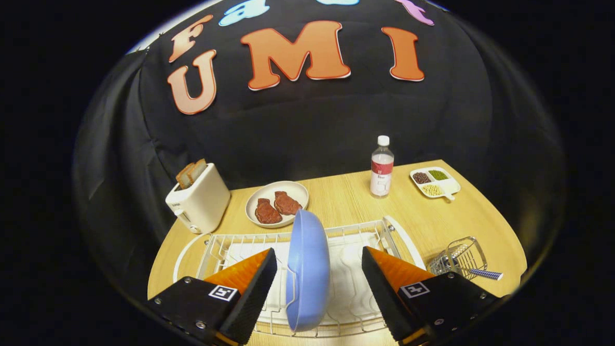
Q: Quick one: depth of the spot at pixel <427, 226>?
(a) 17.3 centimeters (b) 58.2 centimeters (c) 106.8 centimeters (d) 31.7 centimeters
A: (d)
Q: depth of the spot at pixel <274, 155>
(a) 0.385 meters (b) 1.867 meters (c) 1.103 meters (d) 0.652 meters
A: (d)
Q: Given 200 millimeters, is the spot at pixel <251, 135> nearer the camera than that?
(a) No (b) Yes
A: (a)
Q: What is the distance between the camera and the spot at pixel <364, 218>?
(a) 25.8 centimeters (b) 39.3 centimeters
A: (b)
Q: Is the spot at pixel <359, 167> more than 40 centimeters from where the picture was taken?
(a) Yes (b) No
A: (a)
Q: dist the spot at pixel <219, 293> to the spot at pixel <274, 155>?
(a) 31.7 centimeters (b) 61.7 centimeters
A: (b)
